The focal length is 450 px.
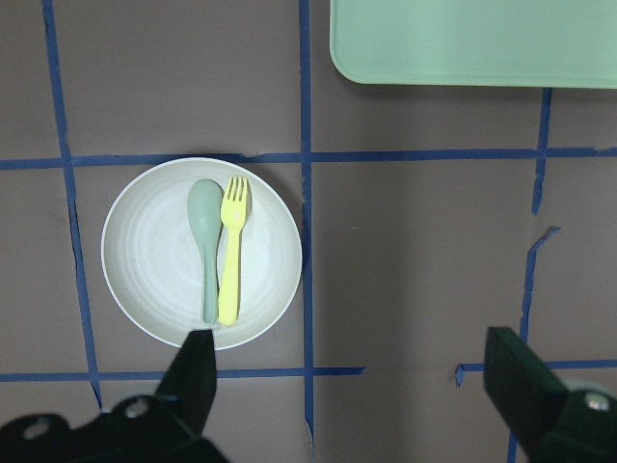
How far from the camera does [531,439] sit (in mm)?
111

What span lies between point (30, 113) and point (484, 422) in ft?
1.931

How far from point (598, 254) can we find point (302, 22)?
1.276 ft

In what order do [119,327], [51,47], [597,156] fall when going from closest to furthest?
[51,47], [597,156], [119,327]

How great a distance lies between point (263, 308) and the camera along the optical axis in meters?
0.475

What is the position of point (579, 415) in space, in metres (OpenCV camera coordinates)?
(0.055, 0.039, 0.095)

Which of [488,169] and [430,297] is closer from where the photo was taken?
[488,169]

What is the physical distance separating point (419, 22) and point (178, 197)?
28.7 cm

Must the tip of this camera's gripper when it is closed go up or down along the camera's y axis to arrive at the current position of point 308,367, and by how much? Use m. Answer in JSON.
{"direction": "down", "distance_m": 0.116}

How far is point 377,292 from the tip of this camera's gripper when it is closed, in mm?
334

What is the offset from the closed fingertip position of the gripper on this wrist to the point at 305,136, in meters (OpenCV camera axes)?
(-0.023, -0.131, 0.288)

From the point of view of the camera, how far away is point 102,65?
427 mm

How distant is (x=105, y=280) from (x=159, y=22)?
26.5 cm

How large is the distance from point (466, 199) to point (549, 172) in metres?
0.089

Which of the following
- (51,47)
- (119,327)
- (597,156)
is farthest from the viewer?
(119,327)

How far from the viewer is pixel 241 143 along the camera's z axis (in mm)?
448

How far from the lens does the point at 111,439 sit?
91mm

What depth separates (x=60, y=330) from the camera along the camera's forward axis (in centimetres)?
48.9

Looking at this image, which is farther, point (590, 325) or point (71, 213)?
point (590, 325)

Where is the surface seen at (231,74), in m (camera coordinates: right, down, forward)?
(-0.081, -0.148, 0.432)

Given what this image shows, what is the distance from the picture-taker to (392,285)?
19.10 inches

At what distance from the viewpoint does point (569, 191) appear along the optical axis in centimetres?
46.5

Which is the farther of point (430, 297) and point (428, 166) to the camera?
point (430, 297)

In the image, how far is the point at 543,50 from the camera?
1.407ft

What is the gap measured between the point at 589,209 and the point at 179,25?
0.449 metres

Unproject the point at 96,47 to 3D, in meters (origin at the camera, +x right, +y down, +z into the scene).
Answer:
(-0.207, -0.171, 0.423)

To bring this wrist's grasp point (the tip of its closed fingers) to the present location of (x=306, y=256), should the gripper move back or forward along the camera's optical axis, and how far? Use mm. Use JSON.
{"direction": "forward", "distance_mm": 318}
